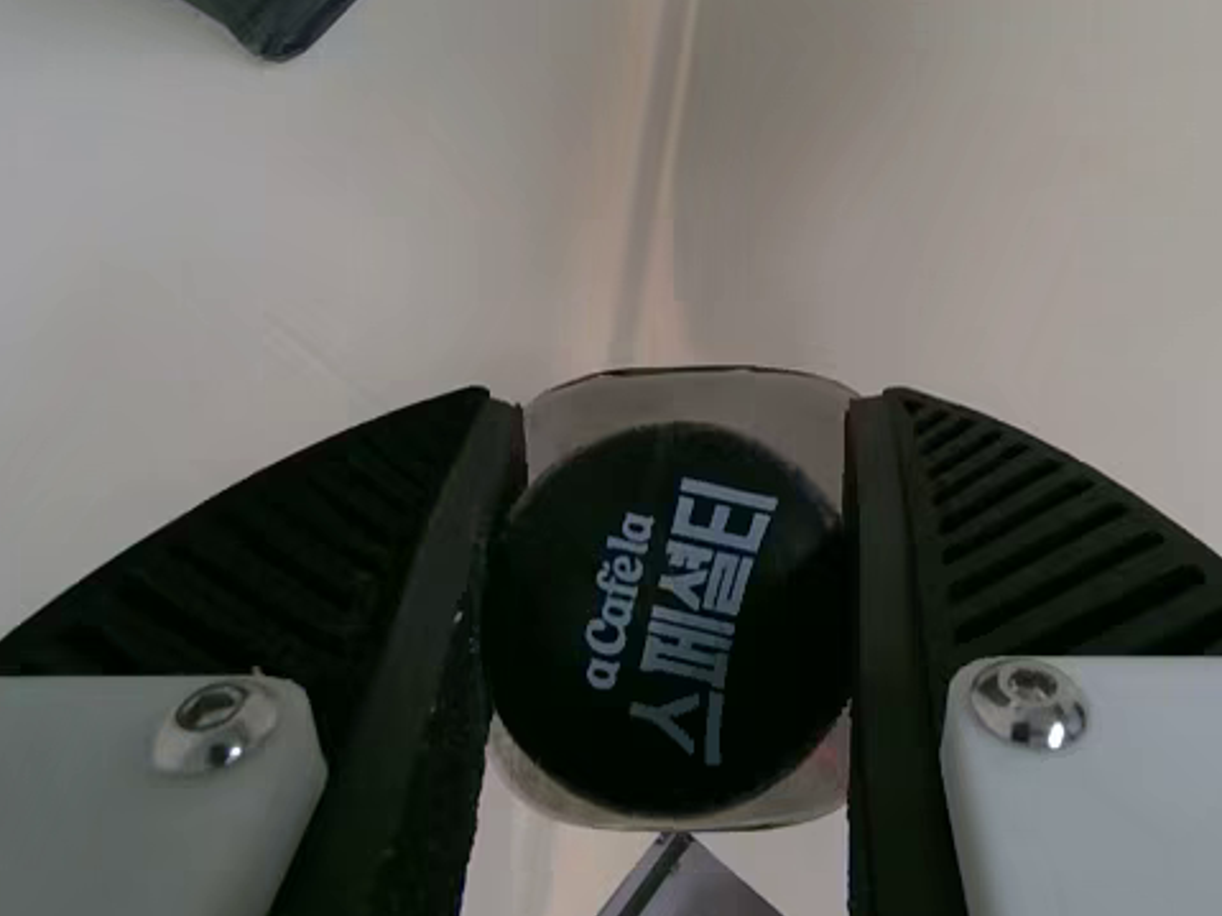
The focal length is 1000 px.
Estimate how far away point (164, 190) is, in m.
0.310
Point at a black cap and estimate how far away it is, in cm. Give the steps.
Pixel: (667, 595)
Edge pixels: (667, 427), (667, 815)
Apparent span = 815 - 427 = 388 px
Actual span ≈ 3.9 cm
Distance = focal length × actual span / apparent span = 1000 × 3.9 / 388 = 10.1 cm
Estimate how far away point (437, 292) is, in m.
0.298
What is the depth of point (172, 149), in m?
0.314
